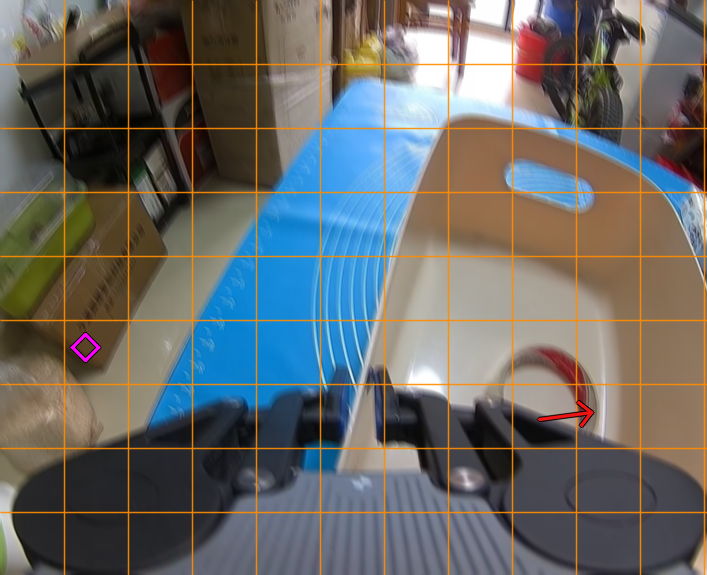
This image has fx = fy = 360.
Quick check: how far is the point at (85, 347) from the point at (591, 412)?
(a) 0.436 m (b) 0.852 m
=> (b)
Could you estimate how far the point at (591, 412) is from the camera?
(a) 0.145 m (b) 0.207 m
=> (b)
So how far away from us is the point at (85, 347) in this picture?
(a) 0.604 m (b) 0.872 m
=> (a)
